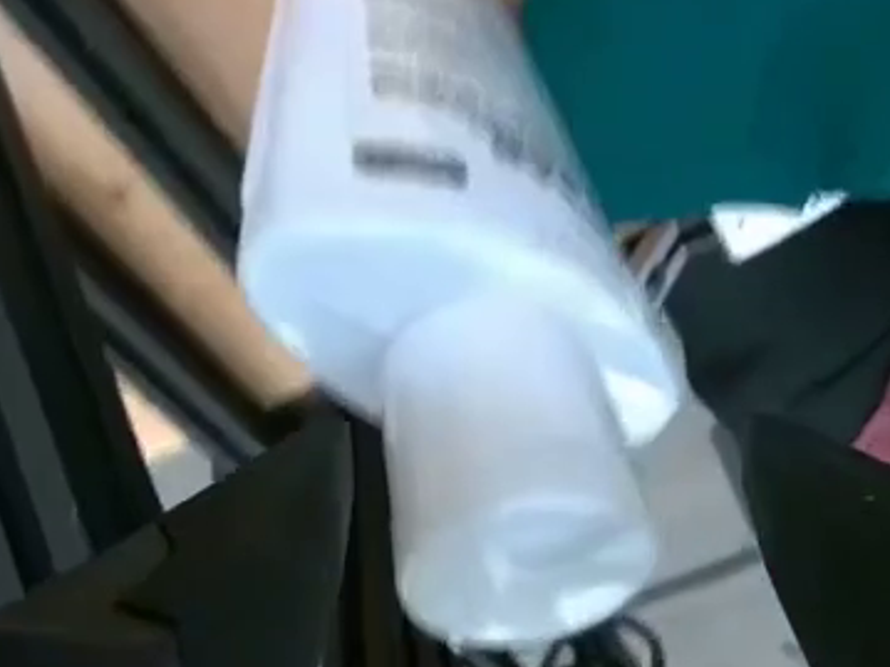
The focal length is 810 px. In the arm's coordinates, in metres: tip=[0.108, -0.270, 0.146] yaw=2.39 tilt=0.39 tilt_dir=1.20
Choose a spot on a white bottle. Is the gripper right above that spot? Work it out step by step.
White bottle: at (432, 271)
Where the gripper would land: (544, 440)
Gap right in the picture ≈ -0.012 m
Gap up in the picture ≈ 0.012 m
Picture right, in the arm's axes = (cos(yaw), sin(yaw)) = (cos(2.39), sin(2.39)) = (-0.731, 0.683)
Picture up, in the arm's axes = (-sin(yaw), cos(yaw)) = (-0.683, -0.731)
Move = gap right × picture right + gap up × picture up = -0.012 × (-0.731, 0.683) + 0.012 × (-0.683, -0.731) = (0.001, -0.017) m
New position = tip + move = (0.108, -0.270) + (0.001, -0.017) = (0.109, -0.287) m
Length of the move = √(0.001² + (-0.017)²) = 0.017 m
Lined up (within 0.02 m)? 0.017 < 0.02, so yes
